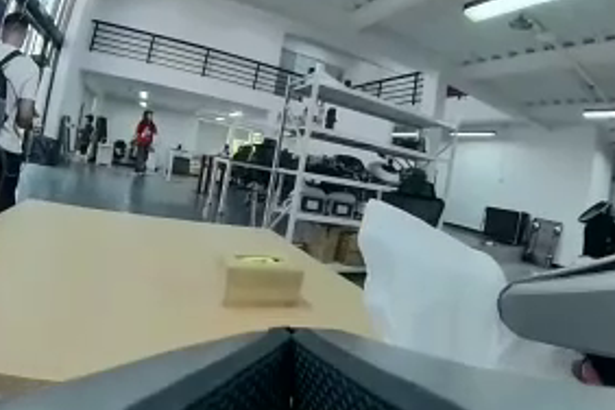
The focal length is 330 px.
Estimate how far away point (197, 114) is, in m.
5.335
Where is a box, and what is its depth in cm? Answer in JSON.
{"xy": [258, 280], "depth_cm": 62.0}
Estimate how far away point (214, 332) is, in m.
0.499
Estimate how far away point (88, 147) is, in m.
4.752
